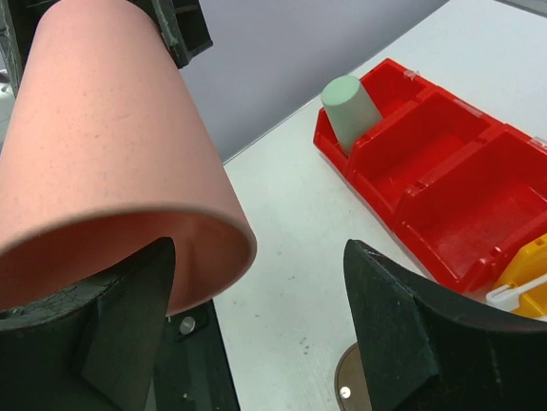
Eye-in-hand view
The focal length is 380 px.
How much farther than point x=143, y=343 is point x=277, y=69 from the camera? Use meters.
0.667 m.
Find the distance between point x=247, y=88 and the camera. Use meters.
0.787 m.
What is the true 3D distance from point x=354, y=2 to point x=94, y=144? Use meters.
0.774 m.
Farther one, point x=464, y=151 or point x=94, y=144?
Point x=464, y=151.
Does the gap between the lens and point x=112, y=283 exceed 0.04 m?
Yes.
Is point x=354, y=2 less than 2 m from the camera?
Yes.
